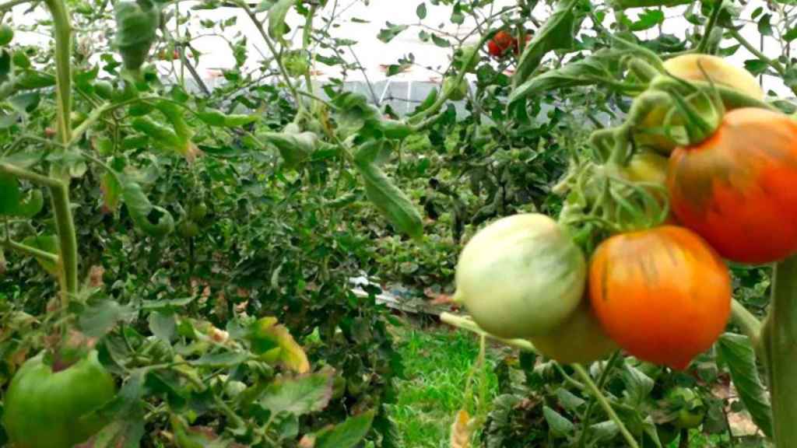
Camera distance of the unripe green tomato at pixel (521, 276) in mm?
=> approximately 746 mm
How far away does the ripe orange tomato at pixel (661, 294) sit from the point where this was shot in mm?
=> approximately 733 mm
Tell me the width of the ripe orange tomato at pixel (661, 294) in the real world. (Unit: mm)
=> approximately 68 mm
